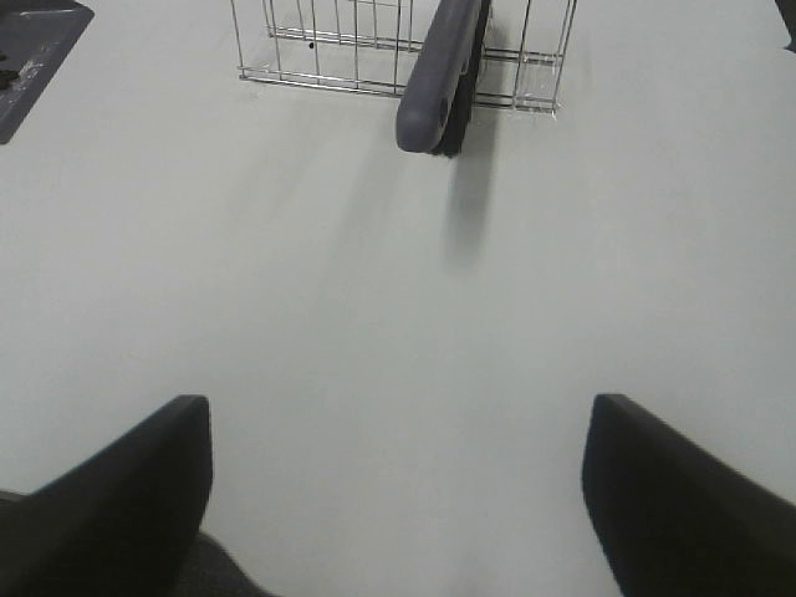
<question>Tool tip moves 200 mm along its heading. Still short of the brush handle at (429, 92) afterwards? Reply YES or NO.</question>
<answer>YES</answer>
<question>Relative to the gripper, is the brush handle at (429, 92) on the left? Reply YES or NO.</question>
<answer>NO</answer>
